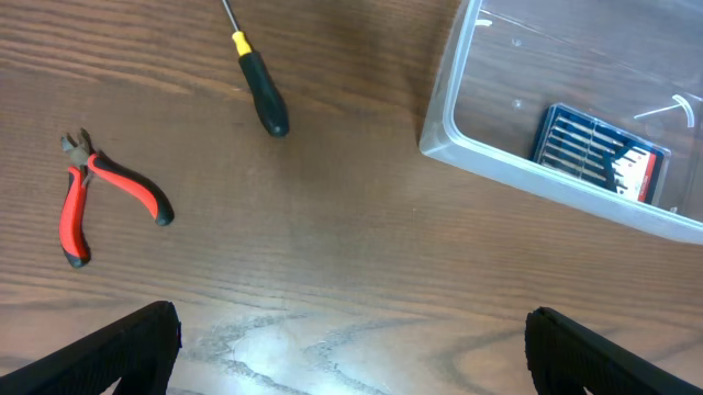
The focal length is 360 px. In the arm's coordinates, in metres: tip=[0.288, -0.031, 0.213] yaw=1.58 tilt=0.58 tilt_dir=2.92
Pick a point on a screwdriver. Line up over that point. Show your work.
Screwdriver: pixel (269, 103)
Spot straight below the gripper: (315, 262)
Gap right in the image ~ -0.043 m
Gap up in the image ~ 0.136 m
Image right, in the arm's axes = (cos(yaw), sin(yaw)) = (cos(1.58), sin(1.58)) = (-0.009, 1.000)
Image up, in the arm's axes = (-sin(yaw), cos(yaw)) = (-1.000, -0.009)
Move = gap right * image right + gap up * image up = -0.043 * (-0.009, 1.000) + 0.136 * (-1.000, -0.009) = (-0.136, -0.044) m
Goal = tip + move = (0.288, -0.031) + (-0.136, -0.044) = (0.152, -0.075) m
Length of the move = sqrt((-0.136)**2 + (-0.044)**2) = 0.143 m
Lined up already (within 0.02 m)? 0.143 >= 0.02, so no
